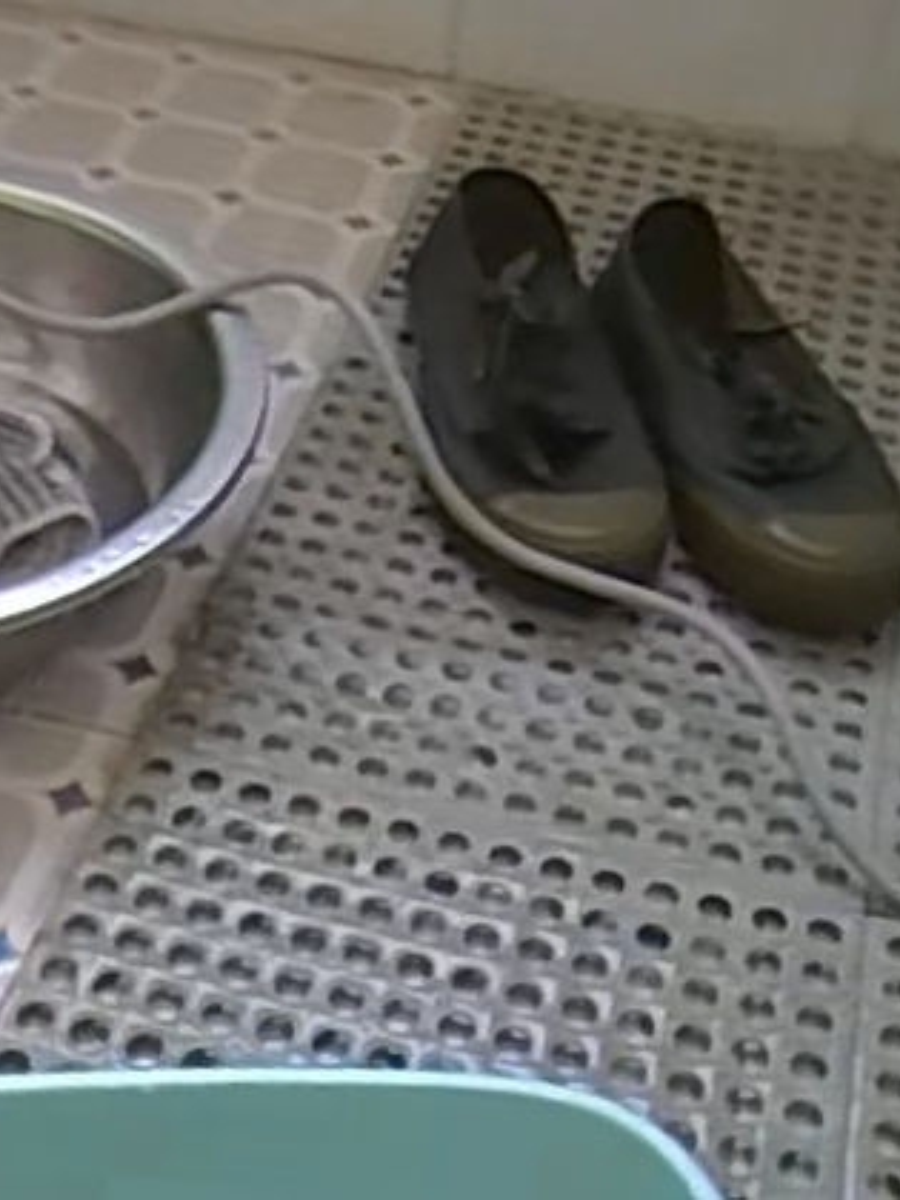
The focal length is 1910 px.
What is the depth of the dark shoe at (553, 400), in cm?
85.6
